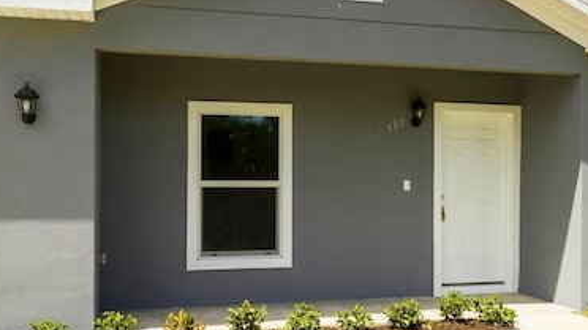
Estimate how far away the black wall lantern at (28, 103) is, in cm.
500.8
